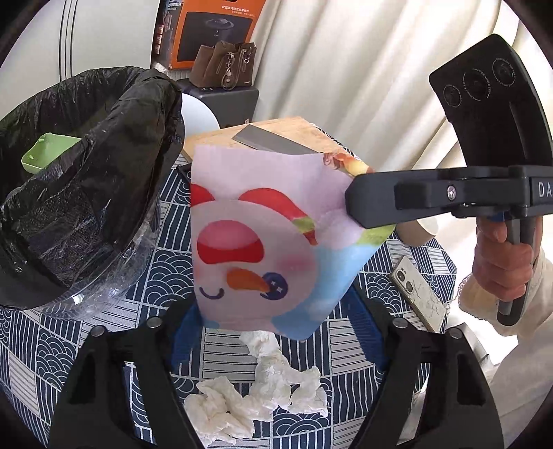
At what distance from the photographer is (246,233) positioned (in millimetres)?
72

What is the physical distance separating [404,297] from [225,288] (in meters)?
0.313

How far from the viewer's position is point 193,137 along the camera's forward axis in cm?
33.1

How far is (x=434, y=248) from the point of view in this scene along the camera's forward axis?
0.391m

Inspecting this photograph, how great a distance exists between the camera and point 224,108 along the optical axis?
84.8cm

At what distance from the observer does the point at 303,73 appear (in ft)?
2.514

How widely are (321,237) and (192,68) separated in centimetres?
103.4

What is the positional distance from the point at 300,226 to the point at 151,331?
6.9 centimetres

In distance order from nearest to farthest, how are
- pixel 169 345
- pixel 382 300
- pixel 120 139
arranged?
pixel 169 345 → pixel 120 139 → pixel 382 300

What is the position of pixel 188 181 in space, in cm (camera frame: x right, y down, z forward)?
(-13.1, -6.6, 29.6)

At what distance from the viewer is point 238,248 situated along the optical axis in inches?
2.96

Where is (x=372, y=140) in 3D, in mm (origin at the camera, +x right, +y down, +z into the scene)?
(384, -340, 739)

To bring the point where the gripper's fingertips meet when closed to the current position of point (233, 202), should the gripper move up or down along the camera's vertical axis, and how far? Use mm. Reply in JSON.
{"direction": "up", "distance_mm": 42}

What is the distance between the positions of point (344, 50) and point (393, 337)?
93.1 cm

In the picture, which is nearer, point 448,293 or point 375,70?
point 448,293

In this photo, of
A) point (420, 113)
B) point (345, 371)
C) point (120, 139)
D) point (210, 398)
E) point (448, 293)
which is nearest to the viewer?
point (120, 139)

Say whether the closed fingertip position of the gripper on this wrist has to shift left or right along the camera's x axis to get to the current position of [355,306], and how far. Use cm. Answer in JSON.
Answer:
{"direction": "right", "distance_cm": 4.0}

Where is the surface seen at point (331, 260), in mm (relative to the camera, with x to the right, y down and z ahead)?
(20, 13, 74)

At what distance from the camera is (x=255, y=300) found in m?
0.091

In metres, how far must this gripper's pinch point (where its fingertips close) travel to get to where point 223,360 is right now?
0.116

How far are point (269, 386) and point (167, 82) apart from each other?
274 mm

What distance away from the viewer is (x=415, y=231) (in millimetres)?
331

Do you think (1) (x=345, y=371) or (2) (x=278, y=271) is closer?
(2) (x=278, y=271)

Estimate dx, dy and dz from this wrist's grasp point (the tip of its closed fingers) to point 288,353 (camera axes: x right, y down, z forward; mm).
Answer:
(13, 100, 63)

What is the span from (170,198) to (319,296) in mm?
251

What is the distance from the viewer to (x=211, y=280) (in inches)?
3.28

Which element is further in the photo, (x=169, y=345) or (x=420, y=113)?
(x=420, y=113)
